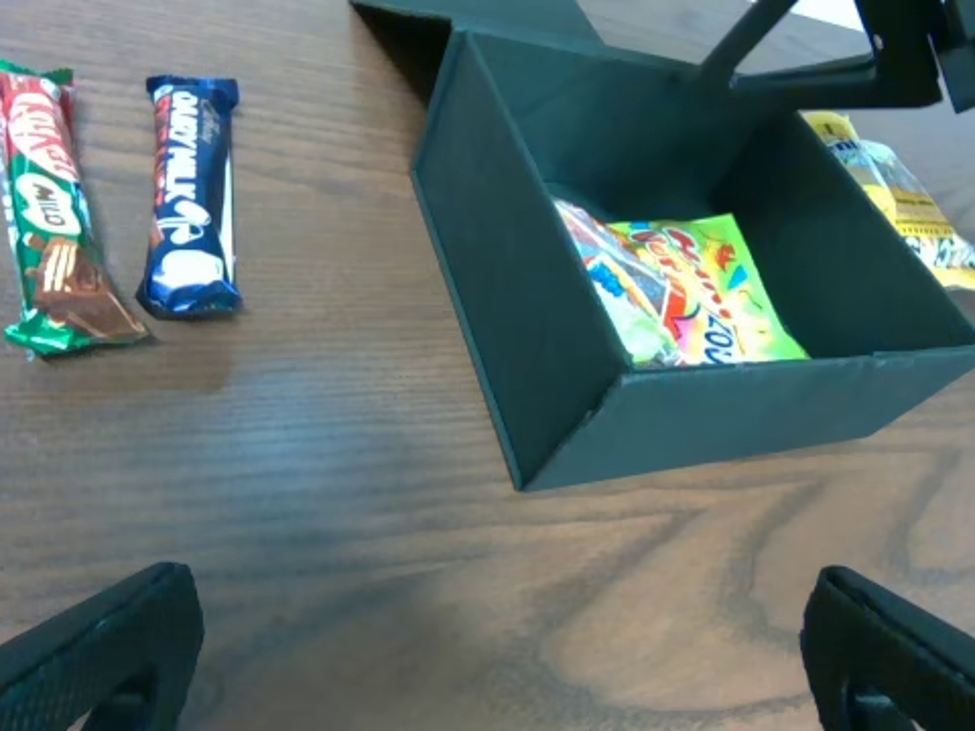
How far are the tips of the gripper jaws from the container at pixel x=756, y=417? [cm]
18.1 centimeters

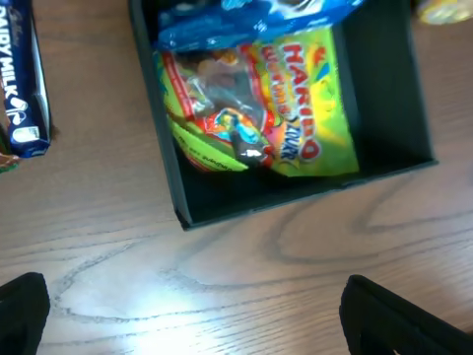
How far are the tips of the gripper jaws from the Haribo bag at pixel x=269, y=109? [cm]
21.1 centimeters

